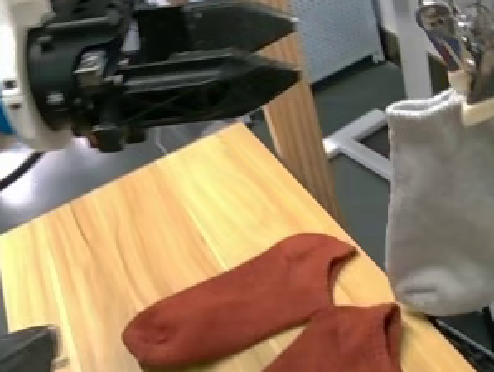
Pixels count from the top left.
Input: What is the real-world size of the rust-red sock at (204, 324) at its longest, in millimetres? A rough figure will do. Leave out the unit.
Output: 189
